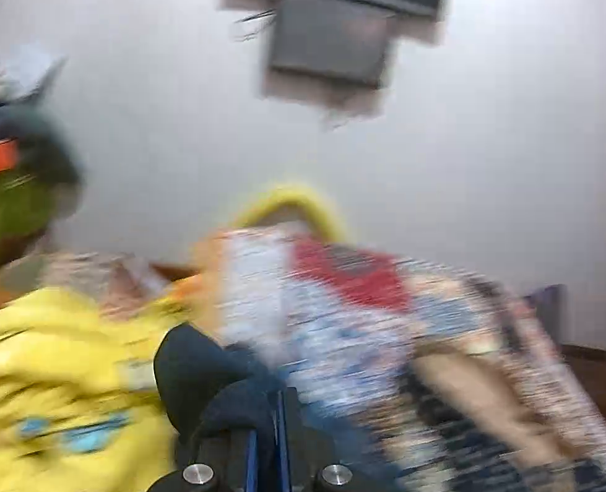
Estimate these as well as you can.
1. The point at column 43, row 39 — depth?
1.04 metres.
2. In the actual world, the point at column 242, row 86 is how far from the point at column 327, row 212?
0.55 metres.
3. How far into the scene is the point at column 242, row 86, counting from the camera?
1.21 metres.
